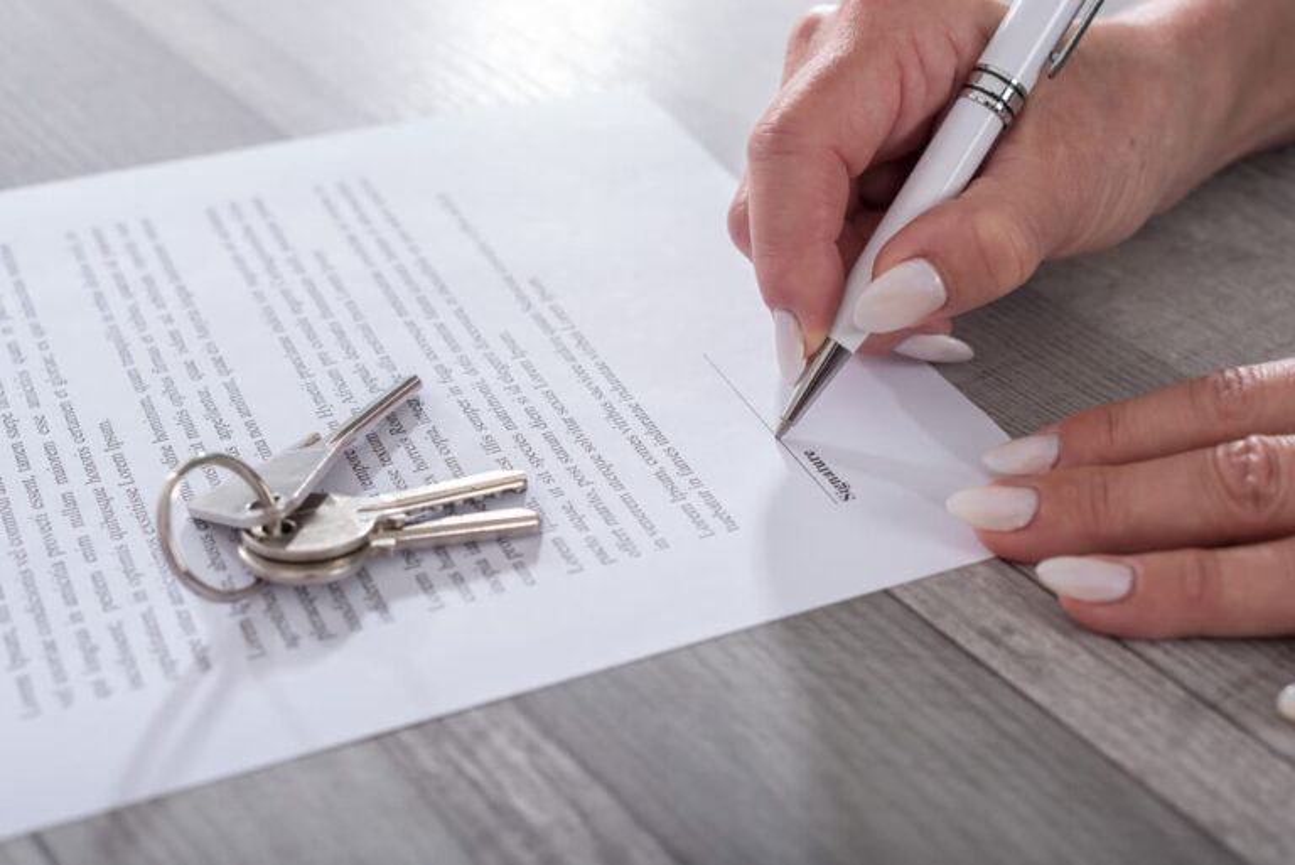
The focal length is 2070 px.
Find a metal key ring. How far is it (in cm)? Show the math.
Position in the image: (171, 503)
Endpoints: (196, 592), (221, 454)
Span in the image = sqrt((221 - 196)**2 + (592 - 454)**2) = 140 px
Real span ~ 2.6 cm
Depth = focal length * real span / span in the image = 2070 * 2.6 / 140 = 38.4 cm
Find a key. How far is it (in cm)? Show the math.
Position in the image: (393, 545)
Endpoints: (252, 572), (538, 515)
Span in the image = sqrt((538 - 252)**2 + (572 - 515)**2) = 292 px
Real span ~ 5.6 cm
Depth = focal length * real span / span in the image = 2070 * 5.6 / 292 = 39.7 cm
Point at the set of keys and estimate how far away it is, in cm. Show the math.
Position in the image: (333, 518)
Endpoints: (157, 525), (525, 488)
Span in the image = sqrt((525 - 157)**2 + (525 - 488)**2) = 370 px
Real span ~ 7.0 cm
Depth = focal length * real span / span in the image = 2070 * 7.0 / 370 = 39.2 cm
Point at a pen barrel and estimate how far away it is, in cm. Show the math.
Position in the image: (923, 196)
Endpoints: (832, 338), (983, 107)
Span in the image = sqrt((983 - 832)**2 + (338 - 107)**2) = 276 px
Real span ~ 5.9 cm
Depth = focal length * real span / span in the image = 2070 * 5.9 / 276 = 44.2 cm
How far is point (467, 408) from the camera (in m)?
0.438
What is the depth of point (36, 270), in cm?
48.1
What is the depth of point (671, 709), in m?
0.372
